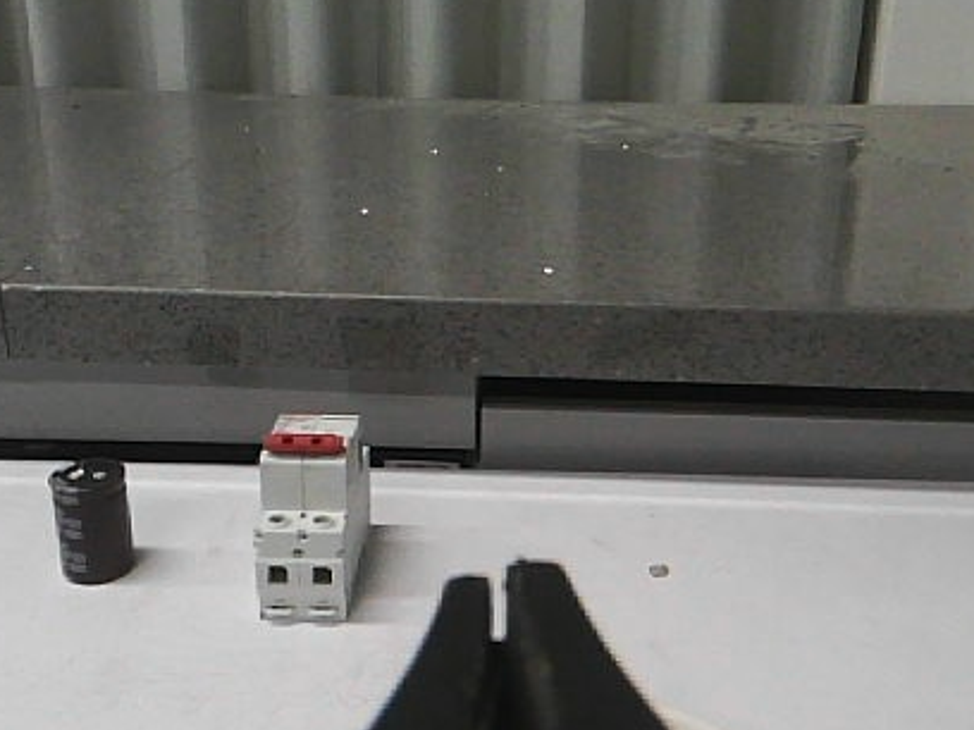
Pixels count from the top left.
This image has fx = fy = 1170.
Operator: For a person standing opposite the camera and facing it, which side of the breaker is the capacitor on from their point of view, right or left?
Robot: Right
Operator: Told to pick the object farther right in the photo, which should the robot choose: the capacitor or the breaker?
Robot: The breaker
